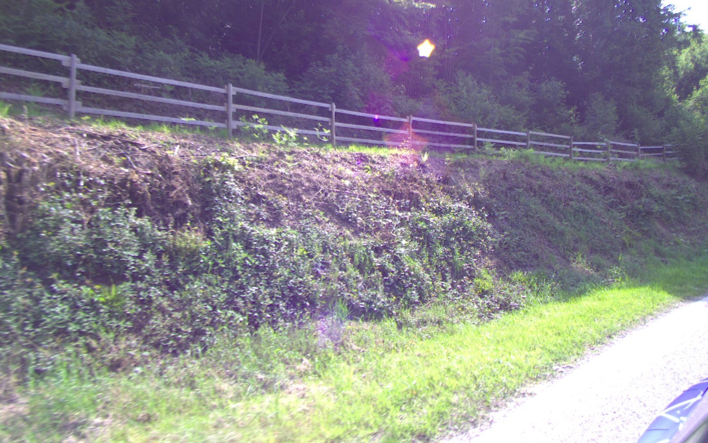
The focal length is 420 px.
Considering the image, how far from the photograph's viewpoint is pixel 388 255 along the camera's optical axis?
7.28m

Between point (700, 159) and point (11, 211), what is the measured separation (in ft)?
82.1

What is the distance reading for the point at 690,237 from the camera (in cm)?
1502

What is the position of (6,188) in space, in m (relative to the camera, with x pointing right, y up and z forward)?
(-3.71, 0.34, 4.30)

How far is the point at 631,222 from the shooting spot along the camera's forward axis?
13573 mm

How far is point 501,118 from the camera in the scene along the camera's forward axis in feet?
63.4

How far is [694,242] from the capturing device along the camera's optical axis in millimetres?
14499

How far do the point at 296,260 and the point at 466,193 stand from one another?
5452 mm

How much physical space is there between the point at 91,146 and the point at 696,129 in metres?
24.6

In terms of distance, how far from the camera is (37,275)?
4.19 metres

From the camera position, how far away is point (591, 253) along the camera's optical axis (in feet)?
36.4

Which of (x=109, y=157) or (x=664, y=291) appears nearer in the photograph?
(x=109, y=157)

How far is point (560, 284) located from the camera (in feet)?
28.2

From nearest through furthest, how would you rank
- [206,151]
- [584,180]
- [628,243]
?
[206,151], [628,243], [584,180]

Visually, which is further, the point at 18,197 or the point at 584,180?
the point at 584,180

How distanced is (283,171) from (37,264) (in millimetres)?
3983

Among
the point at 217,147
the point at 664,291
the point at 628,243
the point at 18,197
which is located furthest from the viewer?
the point at 628,243

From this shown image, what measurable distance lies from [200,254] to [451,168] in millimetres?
7656

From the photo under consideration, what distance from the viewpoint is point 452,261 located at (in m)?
8.57

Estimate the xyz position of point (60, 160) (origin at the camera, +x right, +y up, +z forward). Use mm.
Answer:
(-3608, 717, 4973)

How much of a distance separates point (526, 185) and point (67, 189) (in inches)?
432

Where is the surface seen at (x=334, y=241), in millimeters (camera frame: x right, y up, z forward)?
(-322, -308, 6800)
